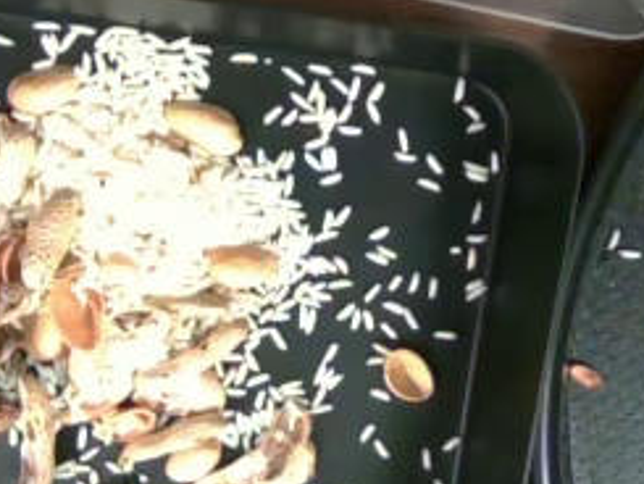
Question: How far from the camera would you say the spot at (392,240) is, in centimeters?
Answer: 24.3 cm.

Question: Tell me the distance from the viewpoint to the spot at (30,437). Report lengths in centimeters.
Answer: 25.1 cm.

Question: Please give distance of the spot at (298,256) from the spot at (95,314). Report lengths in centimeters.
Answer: 5.6 cm.

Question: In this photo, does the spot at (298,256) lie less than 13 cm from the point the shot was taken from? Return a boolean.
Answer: False

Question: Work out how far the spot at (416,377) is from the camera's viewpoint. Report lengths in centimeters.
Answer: 25.0 cm.

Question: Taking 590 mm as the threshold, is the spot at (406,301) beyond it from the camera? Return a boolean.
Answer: False

